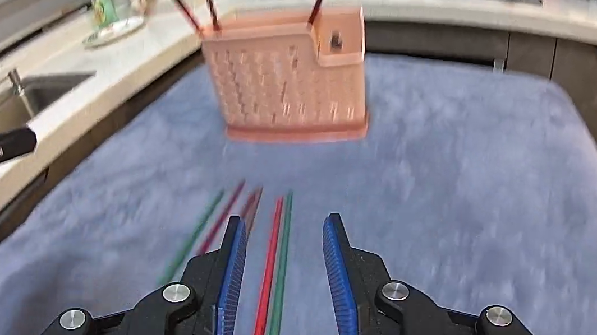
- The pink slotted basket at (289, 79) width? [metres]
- Close to 0.176 metres.
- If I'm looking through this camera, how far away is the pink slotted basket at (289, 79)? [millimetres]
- Maybe 383 millimetres.
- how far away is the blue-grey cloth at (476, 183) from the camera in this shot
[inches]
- Maybe 12.7 inches.
